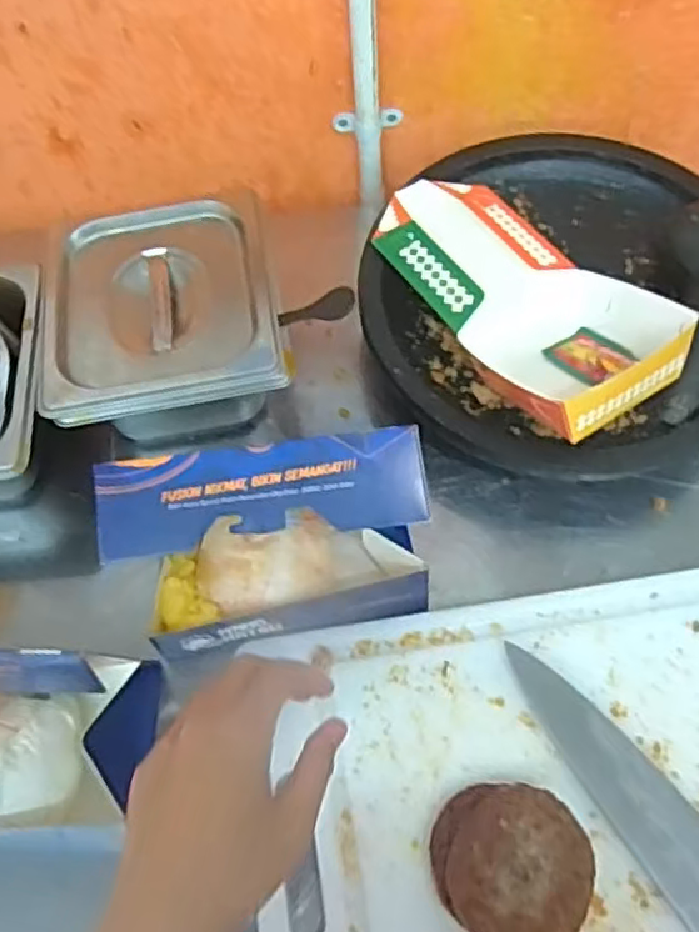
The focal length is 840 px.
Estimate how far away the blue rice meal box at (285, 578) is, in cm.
49.0
